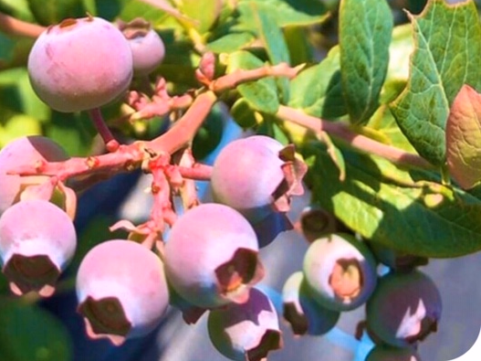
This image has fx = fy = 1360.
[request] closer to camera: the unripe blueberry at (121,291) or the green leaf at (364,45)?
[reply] The unripe blueberry
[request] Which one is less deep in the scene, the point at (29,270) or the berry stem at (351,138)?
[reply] The point at (29,270)
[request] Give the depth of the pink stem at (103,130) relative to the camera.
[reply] 0.201 meters
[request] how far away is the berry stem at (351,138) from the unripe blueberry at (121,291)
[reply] 0.058 meters
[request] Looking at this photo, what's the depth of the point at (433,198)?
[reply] 0.218 meters
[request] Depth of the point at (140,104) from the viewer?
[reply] 0.218 meters
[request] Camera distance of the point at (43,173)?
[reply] 0.191 meters
